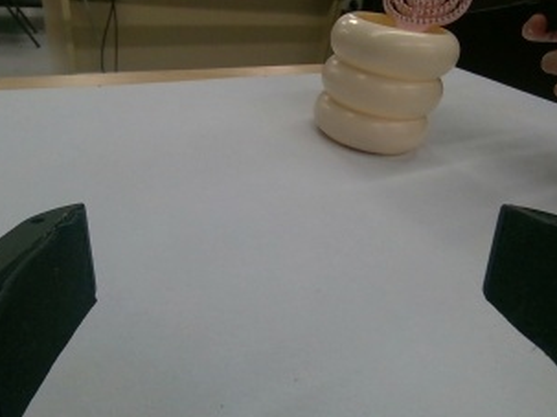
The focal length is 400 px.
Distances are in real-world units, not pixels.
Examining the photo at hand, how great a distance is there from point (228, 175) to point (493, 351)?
0.609ft

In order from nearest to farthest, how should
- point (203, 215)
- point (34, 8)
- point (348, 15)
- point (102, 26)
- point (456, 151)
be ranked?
1. point (203, 215)
2. point (348, 15)
3. point (456, 151)
4. point (102, 26)
5. point (34, 8)

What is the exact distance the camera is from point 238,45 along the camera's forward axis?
170.9 cm

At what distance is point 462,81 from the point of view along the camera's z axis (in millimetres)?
608

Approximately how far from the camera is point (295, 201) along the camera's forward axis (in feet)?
0.89

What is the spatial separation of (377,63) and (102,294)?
254 mm

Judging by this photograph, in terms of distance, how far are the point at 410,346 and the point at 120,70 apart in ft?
5.10

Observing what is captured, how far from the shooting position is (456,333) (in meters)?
0.20

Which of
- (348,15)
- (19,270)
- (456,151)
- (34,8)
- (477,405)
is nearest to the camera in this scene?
(19,270)

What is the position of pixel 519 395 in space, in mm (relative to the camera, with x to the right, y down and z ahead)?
(101, 79, 176)

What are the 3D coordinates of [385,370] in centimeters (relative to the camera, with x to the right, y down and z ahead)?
(4.5, 6.9, 17.3)

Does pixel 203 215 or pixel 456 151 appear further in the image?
pixel 456 151

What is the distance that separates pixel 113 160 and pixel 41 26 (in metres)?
3.44

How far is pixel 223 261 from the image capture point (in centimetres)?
20.9

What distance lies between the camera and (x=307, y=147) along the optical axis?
34.2 centimetres

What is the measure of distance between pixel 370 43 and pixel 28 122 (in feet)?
0.89

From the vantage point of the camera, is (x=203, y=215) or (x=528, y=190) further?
(x=528, y=190)

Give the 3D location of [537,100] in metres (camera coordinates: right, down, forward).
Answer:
(0.358, -0.150, 0.581)

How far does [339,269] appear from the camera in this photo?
221mm

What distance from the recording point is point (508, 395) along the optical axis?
0.17 m

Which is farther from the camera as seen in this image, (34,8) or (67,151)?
(34,8)

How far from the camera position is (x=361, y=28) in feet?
1.02

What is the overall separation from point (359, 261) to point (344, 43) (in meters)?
0.18
